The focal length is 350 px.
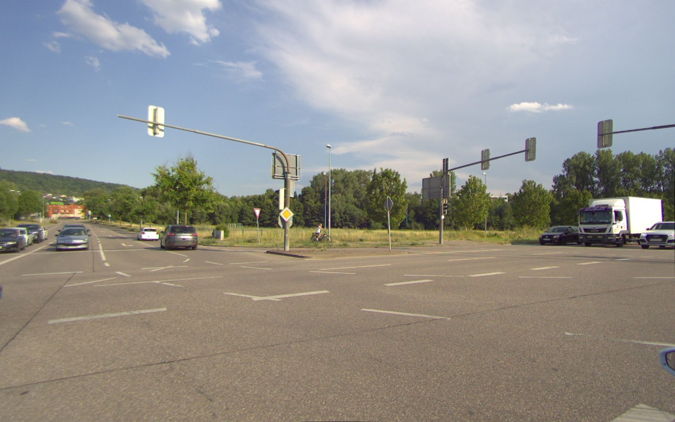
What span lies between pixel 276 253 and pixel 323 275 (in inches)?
312

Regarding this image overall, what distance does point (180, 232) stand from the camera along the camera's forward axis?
21.0 metres

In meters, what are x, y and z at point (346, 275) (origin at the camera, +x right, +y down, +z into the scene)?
(0.17, 1.56, 9.13)

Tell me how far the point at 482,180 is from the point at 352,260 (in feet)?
139

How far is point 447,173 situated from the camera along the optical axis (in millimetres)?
26630

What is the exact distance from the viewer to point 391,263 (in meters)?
11.7

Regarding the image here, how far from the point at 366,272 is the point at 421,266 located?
206 centimetres

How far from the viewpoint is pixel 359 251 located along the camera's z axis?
55.3 feet

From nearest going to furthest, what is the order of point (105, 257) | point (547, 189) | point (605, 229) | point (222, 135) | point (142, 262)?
point (142, 262), point (105, 257), point (222, 135), point (605, 229), point (547, 189)

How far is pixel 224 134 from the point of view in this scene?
17436 mm

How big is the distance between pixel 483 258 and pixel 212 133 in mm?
13615

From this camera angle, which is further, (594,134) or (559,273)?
(594,134)

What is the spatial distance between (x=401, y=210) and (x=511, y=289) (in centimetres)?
3659

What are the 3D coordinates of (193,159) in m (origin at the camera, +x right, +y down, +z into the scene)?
(-16.29, -5.73, 38.39)

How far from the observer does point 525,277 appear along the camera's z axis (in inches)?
340

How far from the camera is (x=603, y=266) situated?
10.7 meters

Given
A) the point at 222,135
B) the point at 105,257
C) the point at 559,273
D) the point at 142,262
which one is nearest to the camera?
the point at 559,273

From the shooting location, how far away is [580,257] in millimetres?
13574

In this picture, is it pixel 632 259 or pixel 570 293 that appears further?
pixel 632 259

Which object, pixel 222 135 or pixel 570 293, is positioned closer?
pixel 570 293

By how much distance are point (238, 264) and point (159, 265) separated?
2.59 metres

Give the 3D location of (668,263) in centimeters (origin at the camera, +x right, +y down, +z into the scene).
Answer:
(1073, 157, 1133)

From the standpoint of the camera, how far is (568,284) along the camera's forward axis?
7572 mm
